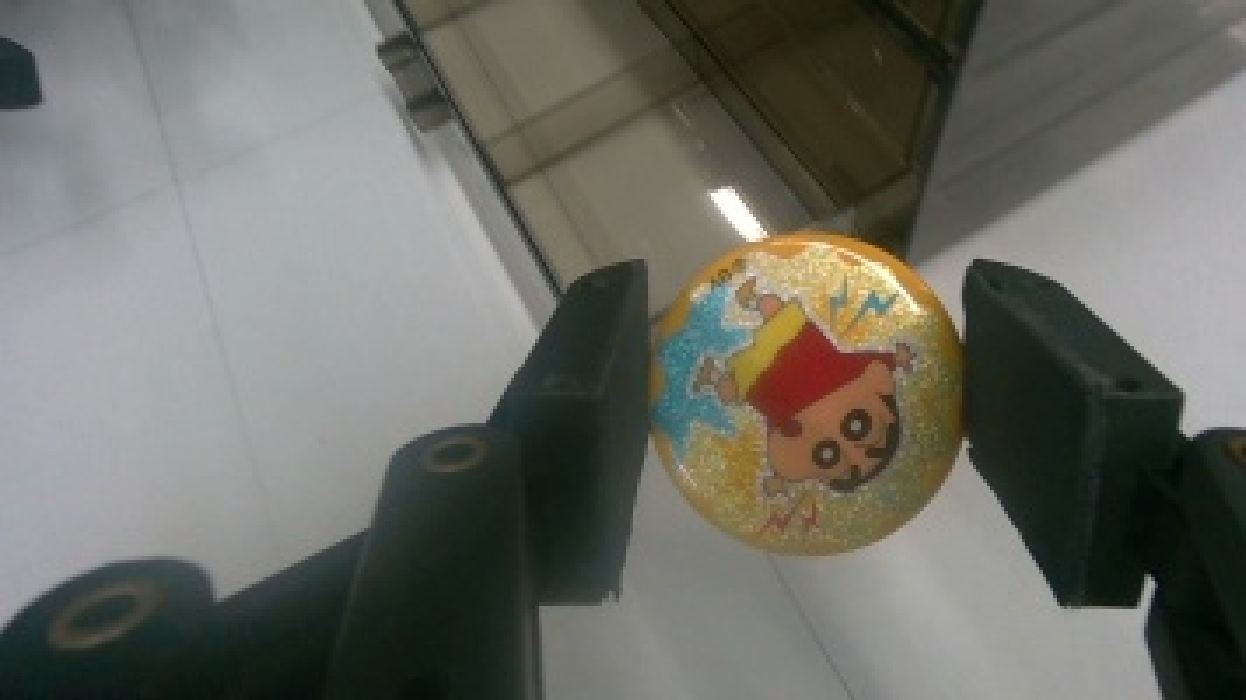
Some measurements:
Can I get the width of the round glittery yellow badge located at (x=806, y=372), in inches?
1.4 inches
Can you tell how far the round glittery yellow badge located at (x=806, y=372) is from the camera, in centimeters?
8.6 centimeters
